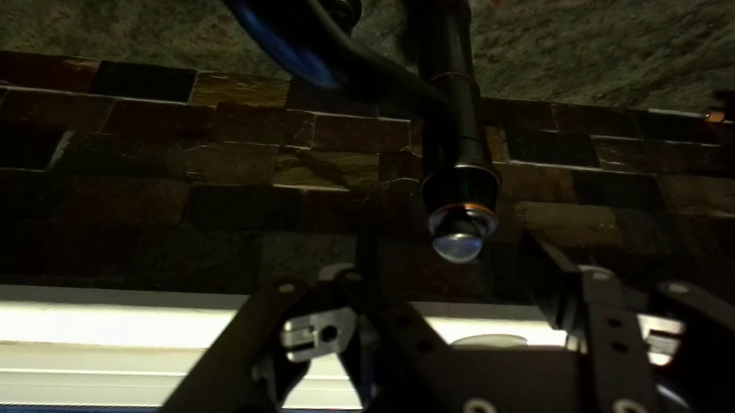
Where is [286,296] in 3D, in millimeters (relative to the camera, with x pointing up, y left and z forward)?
(-23, 22, 112)

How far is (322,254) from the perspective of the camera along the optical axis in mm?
356

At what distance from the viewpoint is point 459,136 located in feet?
0.957

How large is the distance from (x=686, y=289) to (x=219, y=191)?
348 millimetres

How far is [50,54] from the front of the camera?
1.449 ft

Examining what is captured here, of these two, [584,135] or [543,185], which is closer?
[543,185]

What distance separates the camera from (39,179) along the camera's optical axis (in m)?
0.368

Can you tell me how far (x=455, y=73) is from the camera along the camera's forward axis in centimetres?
32.6

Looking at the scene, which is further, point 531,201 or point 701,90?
point 701,90

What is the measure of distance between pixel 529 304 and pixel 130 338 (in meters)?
0.330

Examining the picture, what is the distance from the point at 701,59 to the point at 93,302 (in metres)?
0.600

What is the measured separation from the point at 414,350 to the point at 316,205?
0.304m

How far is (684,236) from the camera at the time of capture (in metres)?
0.403

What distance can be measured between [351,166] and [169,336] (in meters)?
0.216

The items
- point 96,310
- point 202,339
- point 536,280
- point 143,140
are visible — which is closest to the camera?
point 536,280

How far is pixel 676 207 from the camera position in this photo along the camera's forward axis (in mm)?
421

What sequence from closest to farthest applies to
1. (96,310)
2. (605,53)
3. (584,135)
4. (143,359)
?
(96,310) → (143,359) → (605,53) → (584,135)

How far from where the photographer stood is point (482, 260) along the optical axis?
36.8cm

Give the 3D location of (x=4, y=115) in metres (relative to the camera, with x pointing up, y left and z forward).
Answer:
(0.089, 0.347, 0.400)

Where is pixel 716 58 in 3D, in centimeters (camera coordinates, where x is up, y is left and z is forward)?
(15.5, -35.5, 43.3)

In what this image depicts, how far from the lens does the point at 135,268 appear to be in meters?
0.334

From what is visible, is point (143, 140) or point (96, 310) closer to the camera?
point (96, 310)

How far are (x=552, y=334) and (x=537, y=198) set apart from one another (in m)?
0.140
